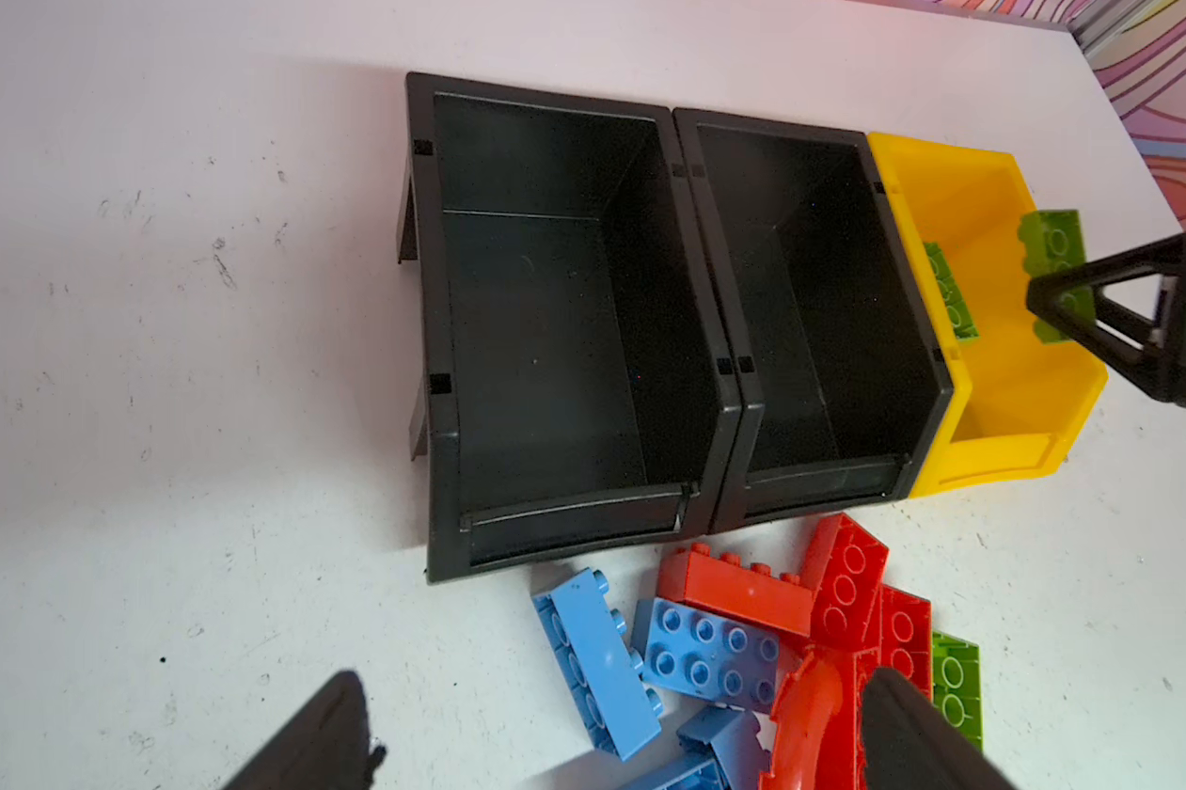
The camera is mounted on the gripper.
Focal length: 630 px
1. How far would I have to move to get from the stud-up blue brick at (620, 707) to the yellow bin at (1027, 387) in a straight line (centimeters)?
approx 30.9 centimeters
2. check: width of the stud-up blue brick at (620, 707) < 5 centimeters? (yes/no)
Yes
